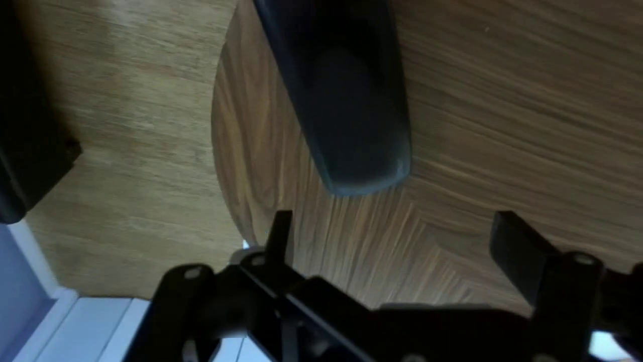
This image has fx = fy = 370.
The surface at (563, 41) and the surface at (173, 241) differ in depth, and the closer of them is the surface at (563, 41).
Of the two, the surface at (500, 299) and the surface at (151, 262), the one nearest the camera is the surface at (500, 299).
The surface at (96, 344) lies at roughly 6.9 ft from the camera.
